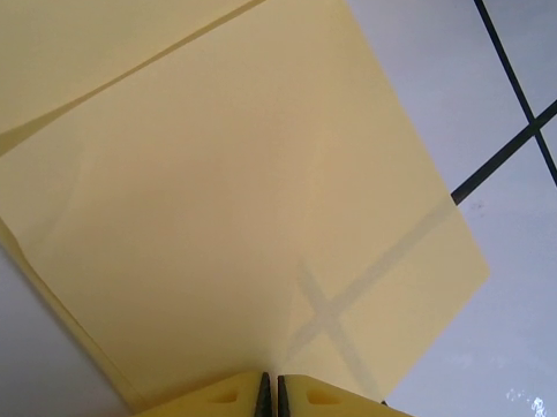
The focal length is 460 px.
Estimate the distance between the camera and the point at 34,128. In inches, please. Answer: Estimated at 3.1 in.
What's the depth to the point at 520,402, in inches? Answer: About 5.2 in.
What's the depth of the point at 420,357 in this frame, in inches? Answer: 4.6 in, roughly.
